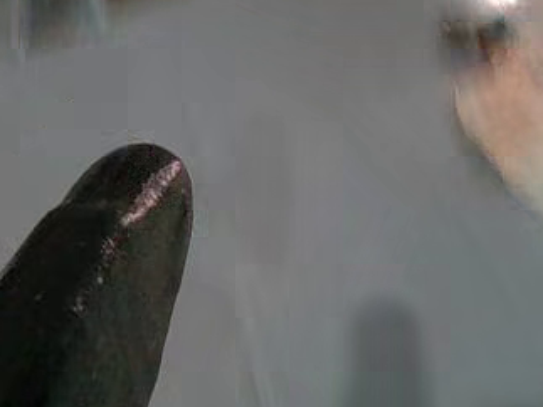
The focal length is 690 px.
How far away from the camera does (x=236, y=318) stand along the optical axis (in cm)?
22.4

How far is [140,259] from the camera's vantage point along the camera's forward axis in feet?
0.264

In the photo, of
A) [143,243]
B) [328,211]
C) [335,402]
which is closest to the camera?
[143,243]

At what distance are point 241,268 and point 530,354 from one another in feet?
0.358

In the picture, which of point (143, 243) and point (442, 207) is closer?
point (143, 243)

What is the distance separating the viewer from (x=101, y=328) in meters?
0.071

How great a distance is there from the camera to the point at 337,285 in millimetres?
247

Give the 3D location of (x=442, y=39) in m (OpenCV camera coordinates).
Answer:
(0.117, -0.112, 0.452)

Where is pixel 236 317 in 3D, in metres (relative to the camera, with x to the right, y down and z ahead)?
(-0.011, 0.035, 0.225)

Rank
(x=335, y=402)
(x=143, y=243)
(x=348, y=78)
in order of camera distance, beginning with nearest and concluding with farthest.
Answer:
1. (x=143, y=243)
2. (x=335, y=402)
3. (x=348, y=78)

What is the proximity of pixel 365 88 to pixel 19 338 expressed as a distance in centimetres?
31.7

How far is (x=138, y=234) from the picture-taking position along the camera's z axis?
82 mm

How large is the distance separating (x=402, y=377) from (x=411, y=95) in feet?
0.640

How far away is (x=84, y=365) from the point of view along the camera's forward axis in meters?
0.068

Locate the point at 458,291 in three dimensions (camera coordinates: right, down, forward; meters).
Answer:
(0.072, 0.034, 0.262)

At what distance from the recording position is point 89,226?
0.078m

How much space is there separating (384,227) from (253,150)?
6.4 centimetres

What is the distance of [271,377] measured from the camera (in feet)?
0.697

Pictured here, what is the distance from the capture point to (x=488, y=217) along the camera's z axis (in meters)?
0.304

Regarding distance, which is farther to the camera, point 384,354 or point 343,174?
point 343,174

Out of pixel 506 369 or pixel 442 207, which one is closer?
pixel 506 369

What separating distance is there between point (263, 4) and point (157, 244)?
1.138 feet
